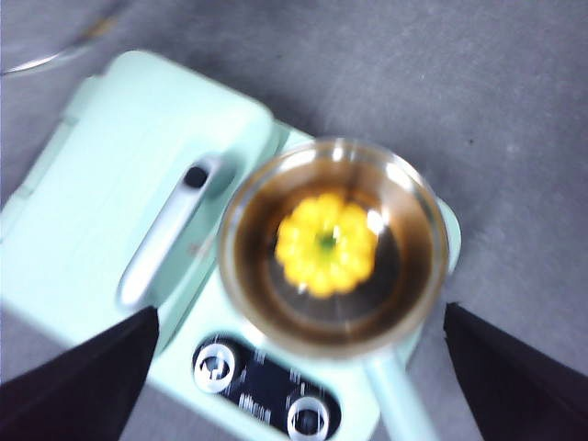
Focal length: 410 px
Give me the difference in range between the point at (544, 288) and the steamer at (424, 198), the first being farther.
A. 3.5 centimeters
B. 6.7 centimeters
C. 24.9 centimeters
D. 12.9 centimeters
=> D
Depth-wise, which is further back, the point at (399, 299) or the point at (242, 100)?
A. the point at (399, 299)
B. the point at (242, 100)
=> B
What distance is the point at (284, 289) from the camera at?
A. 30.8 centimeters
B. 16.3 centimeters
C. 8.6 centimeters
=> A
